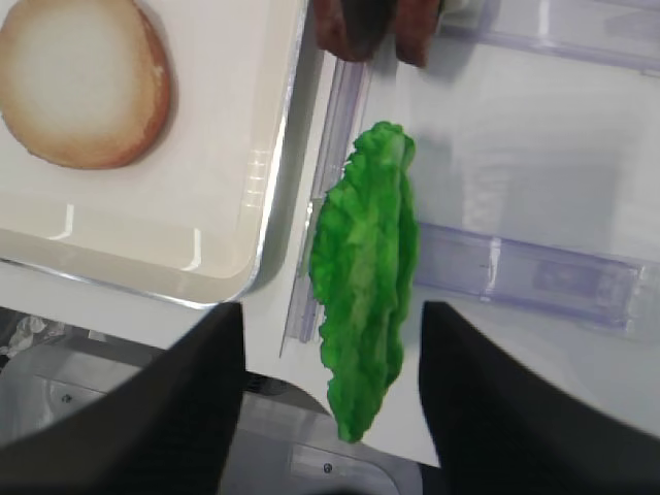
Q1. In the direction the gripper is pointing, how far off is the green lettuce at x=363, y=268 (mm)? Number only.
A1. 66

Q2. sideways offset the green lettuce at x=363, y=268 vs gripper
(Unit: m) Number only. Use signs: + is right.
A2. +0.012

